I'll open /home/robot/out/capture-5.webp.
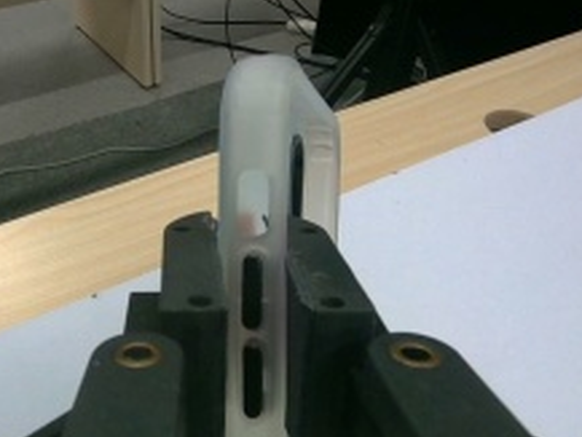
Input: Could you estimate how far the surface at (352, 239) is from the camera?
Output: 13.1 inches.
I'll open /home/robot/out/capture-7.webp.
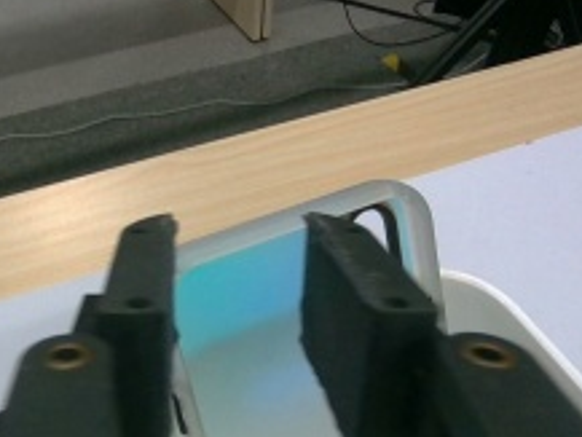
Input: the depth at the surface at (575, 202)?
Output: 13.5 inches.
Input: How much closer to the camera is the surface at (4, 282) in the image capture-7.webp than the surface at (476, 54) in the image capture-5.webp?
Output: 44.2 inches.
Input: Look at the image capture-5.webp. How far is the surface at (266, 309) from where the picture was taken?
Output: 3.6 inches.
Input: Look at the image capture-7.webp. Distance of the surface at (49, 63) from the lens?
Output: 65.5 inches.
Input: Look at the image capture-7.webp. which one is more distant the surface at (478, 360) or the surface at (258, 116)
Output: The surface at (258, 116).
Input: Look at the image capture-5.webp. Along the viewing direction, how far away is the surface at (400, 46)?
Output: 57.8 inches.
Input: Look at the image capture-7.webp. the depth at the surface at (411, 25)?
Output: 72.9 inches.
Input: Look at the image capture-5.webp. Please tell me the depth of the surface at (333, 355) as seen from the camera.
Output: 3.1 inches.
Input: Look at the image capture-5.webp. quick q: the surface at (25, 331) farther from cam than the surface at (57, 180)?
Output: No.
